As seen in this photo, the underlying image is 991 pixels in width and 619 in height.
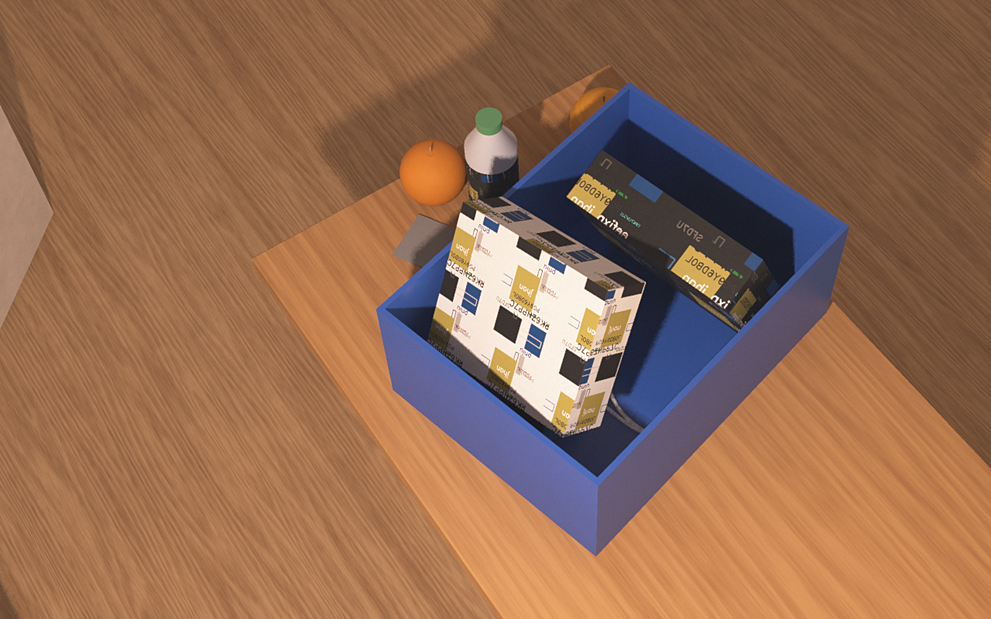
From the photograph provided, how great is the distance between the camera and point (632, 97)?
1702 mm

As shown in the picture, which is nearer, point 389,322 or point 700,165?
point 389,322

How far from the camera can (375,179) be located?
106.58 inches

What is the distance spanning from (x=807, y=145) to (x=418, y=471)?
132.7 centimetres

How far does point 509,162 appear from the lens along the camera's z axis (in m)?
1.726

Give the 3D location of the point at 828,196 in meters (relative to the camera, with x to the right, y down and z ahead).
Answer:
(0.581, -0.196, 2.643)

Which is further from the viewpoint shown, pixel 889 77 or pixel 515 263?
pixel 889 77

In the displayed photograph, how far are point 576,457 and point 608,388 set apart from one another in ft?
0.482

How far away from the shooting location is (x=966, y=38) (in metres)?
2.822

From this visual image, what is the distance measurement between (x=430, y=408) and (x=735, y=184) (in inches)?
16.41

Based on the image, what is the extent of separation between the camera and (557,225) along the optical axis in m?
1.762

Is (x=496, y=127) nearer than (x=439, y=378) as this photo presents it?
No

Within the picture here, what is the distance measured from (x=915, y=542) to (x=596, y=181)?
502mm

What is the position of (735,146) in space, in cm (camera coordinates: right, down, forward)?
(42.9, -29.1, 271.1)

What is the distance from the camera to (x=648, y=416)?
5.447 feet

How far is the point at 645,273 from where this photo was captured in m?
1.760

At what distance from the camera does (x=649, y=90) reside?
2.789 meters
